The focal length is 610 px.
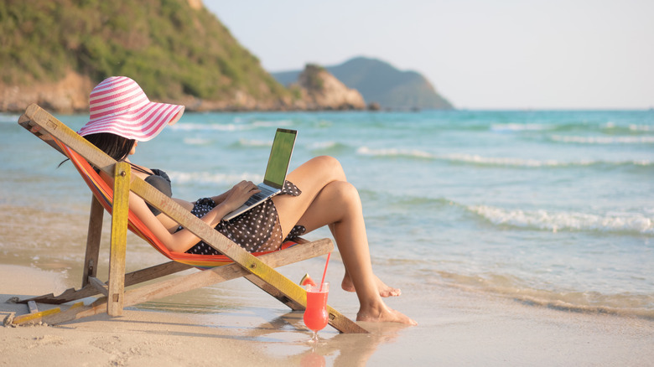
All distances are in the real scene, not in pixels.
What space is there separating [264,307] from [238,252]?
90 cm

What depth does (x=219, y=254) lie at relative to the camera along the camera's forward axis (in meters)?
2.80

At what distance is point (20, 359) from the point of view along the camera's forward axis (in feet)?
7.27

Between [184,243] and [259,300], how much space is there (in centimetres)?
97

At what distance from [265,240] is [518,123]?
3478 cm

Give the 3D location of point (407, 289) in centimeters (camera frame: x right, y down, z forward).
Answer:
(50, 67, 384)

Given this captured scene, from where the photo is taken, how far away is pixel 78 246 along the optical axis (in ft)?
15.6

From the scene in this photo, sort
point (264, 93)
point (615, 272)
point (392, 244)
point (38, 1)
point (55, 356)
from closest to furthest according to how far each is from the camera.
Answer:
point (55, 356) → point (615, 272) → point (392, 244) → point (38, 1) → point (264, 93)

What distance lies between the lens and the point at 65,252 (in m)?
4.53

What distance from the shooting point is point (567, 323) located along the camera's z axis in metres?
3.15

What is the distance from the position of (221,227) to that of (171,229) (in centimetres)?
23

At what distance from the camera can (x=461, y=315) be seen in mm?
3281

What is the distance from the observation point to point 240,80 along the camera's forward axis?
65.9 m

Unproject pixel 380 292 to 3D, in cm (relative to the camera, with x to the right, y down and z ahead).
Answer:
(28, 57, 319)

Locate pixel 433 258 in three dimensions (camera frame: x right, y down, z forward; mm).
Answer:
(815, 576, 4691)

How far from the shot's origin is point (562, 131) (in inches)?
938

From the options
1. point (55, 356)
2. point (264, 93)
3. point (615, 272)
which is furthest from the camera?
point (264, 93)

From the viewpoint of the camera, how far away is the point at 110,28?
53594mm

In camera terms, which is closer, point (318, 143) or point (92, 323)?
point (92, 323)

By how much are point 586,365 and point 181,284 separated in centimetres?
169

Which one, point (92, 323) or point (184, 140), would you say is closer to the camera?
point (92, 323)

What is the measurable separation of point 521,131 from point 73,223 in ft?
70.2

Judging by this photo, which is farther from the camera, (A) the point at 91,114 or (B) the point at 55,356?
(A) the point at 91,114
